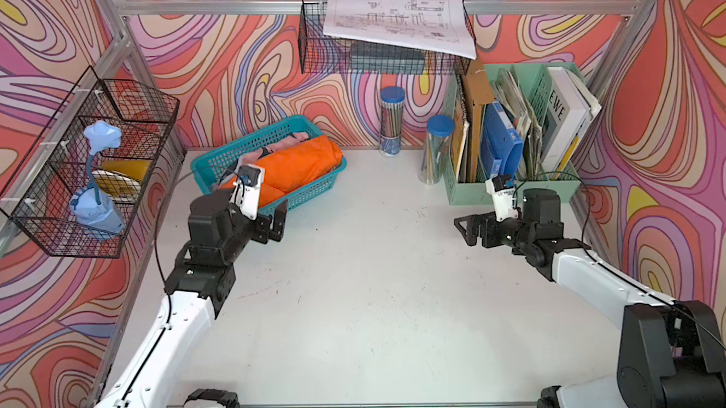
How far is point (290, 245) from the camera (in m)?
1.064
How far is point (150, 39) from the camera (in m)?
0.981
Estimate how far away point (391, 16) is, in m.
0.853
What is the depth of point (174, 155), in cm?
123.5
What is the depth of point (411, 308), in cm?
91.2
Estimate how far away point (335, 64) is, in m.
1.048
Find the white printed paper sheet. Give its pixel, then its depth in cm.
(426, 23), 84.6 cm
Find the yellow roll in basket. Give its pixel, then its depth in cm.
(118, 179), 71.6 cm
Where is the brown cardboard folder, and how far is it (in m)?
(477, 83), 0.903 m
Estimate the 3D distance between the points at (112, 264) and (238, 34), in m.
0.619
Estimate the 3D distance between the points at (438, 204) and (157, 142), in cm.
70.8
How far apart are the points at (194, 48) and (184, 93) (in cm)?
16.0
